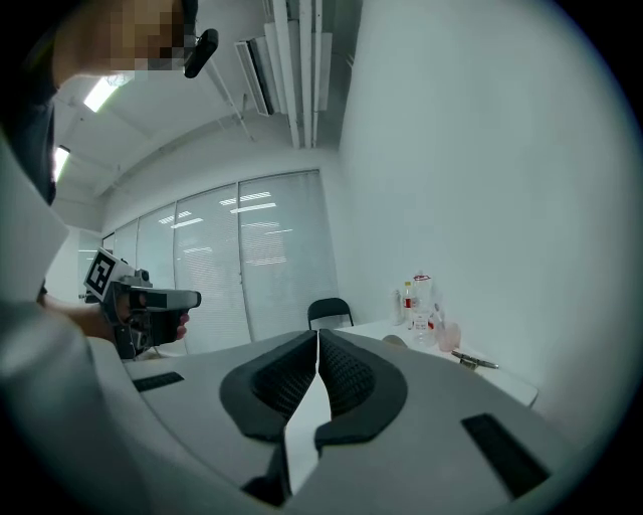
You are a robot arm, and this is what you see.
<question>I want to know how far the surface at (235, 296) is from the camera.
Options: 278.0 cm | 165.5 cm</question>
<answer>165.5 cm</answer>
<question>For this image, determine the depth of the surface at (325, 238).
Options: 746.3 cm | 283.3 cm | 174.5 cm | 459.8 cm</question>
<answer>174.5 cm</answer>
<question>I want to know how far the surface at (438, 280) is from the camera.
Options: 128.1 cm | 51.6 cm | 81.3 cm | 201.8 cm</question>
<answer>51.6 cm</answer>
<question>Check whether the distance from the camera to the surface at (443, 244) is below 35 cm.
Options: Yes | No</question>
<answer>No</answer>
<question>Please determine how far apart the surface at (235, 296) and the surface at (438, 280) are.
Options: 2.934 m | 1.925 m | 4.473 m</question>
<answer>1.925 m</answer>
